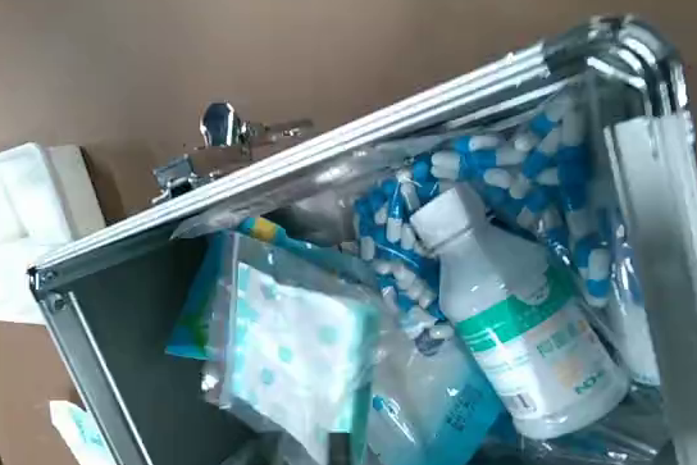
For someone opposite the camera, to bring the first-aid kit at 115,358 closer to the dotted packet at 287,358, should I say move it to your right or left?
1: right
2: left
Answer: 2: left
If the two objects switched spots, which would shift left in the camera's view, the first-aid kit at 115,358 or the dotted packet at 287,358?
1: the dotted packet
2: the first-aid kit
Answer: 1: the dotted packet
